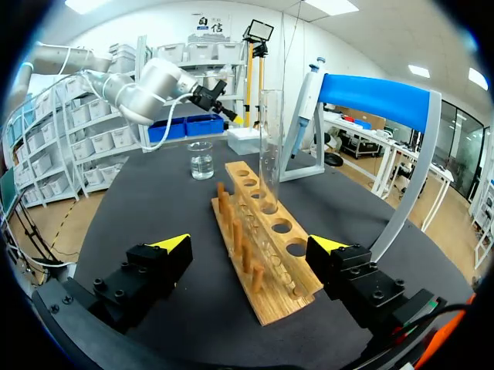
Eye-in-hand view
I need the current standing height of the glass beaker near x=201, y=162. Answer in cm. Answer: 7.9 cm
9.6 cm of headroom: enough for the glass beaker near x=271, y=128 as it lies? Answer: No
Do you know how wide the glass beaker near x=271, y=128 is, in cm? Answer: 1.8 cm
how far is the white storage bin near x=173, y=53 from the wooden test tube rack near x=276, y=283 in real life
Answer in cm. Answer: 190.7 cm
